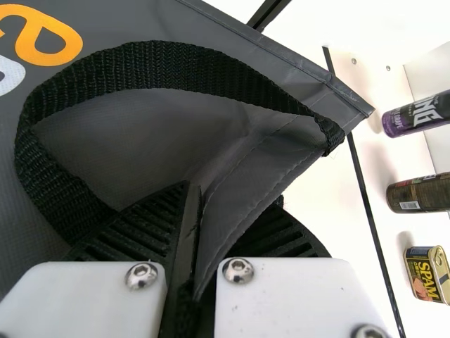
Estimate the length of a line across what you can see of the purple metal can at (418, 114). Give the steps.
Physical size: about 5.5 cm
Opposite edges: (414, 102), (423, 129)
Size in the image = sqrt((423 - 414)^2 + (129 - 102)^2) = 28 px
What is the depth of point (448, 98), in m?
0.454
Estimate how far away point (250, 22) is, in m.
0.440
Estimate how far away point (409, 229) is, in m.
0.551
